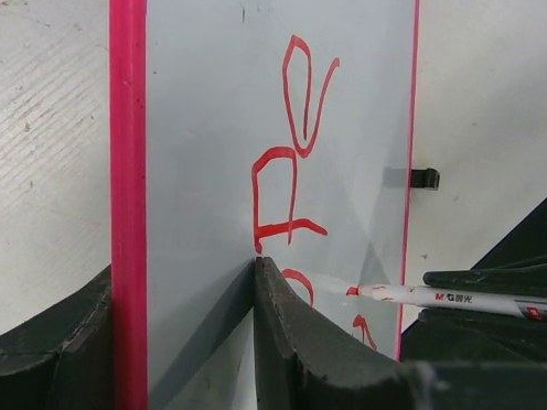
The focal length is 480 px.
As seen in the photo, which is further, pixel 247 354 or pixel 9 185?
pixel 9 185

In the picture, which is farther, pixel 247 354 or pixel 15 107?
pixel 15 107

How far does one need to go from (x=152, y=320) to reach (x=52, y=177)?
208 millimetres

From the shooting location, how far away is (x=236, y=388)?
0.138 meters

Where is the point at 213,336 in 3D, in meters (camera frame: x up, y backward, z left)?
(-0.035, -0.125, 0.016)

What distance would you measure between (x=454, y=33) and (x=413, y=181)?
0.362 feet

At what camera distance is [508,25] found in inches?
14.92

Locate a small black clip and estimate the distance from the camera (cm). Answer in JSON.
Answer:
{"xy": [421, 177], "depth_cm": 35.8}

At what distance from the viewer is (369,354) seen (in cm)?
7.8

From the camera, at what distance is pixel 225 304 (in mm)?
130

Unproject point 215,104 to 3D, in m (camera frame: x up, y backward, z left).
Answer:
(0.026, -0.121, 0.015)

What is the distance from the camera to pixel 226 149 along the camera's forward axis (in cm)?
12.7

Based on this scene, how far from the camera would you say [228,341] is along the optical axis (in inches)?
5.21

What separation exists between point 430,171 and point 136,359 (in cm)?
29.7

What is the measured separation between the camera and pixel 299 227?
0.175 metres

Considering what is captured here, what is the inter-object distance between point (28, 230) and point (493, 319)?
249 millimetres

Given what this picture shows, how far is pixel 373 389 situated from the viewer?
0.137 feet

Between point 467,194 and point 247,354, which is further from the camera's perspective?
point 467,194
